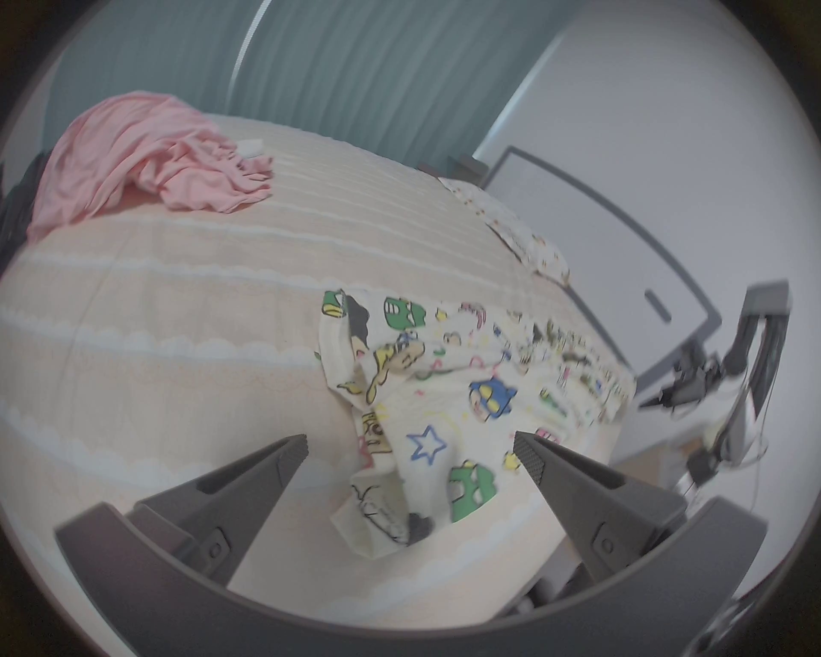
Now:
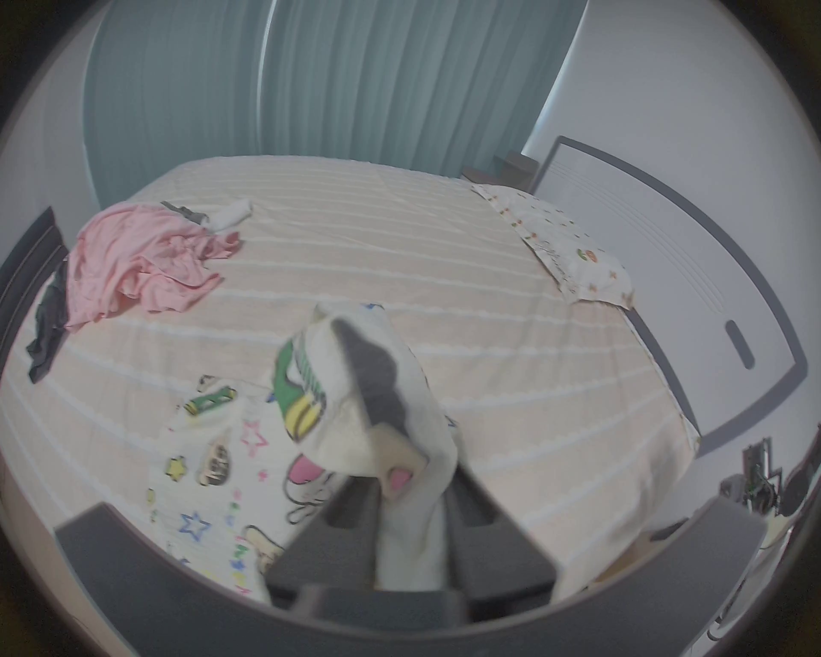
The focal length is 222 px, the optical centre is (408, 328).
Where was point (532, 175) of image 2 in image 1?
[482, 176]
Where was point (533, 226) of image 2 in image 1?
[494, 215]
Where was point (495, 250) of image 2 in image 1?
[474, 228]
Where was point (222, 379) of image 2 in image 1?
[322, 275]
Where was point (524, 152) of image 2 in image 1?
[475, 155]
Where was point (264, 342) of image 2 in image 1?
[353, 249]
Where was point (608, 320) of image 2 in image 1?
[555, 290]
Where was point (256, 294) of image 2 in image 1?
[318, 212]
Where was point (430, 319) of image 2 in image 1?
[462, 260]
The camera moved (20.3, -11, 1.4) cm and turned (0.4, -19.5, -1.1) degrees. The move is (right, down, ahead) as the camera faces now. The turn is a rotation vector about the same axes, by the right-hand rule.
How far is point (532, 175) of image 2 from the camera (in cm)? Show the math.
Match in image 1: (482, 176)
Lens distortion: too large to triangulate
Depth by eye ≈ 104.7 cm
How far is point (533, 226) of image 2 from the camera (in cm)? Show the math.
Match in image 1: (494, 215)
Lens distortion: too large to triangulate
Depth by eye ≈ 64.2 cm
